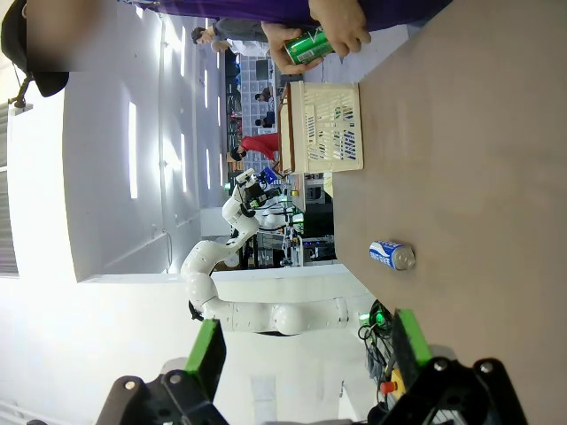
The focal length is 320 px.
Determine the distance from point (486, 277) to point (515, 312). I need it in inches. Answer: About 2.8 in.
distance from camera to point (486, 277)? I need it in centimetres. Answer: I'd say 36.2 cm.
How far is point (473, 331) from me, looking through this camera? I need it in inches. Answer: Around 15.3 in.
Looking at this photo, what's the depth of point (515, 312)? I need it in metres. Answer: 0.300 m, roughly.
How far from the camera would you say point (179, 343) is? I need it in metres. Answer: Maybe 1.523 m.
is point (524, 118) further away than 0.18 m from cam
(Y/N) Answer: Y
